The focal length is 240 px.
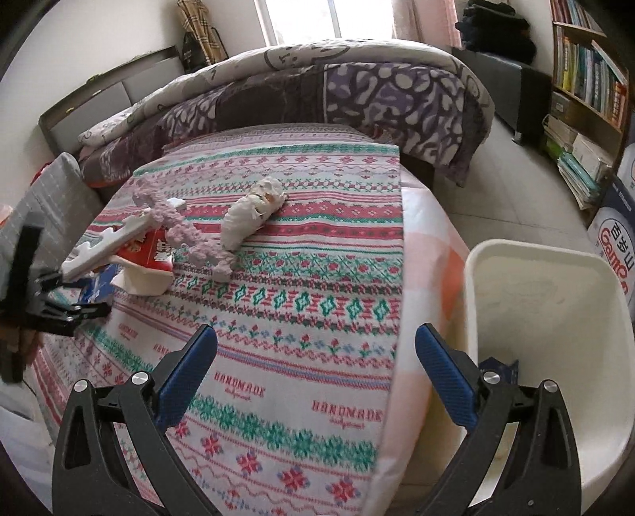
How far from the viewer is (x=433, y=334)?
0.308ft

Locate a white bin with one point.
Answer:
(556, 318)

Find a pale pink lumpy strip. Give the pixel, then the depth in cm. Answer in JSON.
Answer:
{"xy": [187, 233], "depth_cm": 19.2}

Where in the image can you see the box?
(99, 285)

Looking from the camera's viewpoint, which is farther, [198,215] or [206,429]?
[198,215]

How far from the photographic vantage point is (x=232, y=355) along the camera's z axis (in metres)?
0.154

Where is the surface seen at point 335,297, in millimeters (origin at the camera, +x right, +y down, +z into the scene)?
(13, 27, 170)

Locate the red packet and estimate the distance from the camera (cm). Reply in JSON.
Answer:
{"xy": [153, 247], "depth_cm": 20.0}

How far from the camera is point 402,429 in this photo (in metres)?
0.107

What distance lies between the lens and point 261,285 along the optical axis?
0.188 m

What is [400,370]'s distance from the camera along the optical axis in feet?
0.420

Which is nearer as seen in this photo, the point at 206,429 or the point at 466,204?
the point at 206,429

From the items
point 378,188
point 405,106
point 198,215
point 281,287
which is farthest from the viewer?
point 405,106

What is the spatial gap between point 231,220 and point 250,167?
0.414 ft

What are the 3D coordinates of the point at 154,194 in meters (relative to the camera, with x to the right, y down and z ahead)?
(-0.152, -0.061, 0.185)

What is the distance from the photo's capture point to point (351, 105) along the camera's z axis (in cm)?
38.9

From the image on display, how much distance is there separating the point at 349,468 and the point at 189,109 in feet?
2.431

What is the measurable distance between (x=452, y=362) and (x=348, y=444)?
0.078m

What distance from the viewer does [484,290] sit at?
0.666 ft

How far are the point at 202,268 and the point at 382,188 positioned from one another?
19.4 centimetres

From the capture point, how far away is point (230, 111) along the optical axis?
18.02 inches
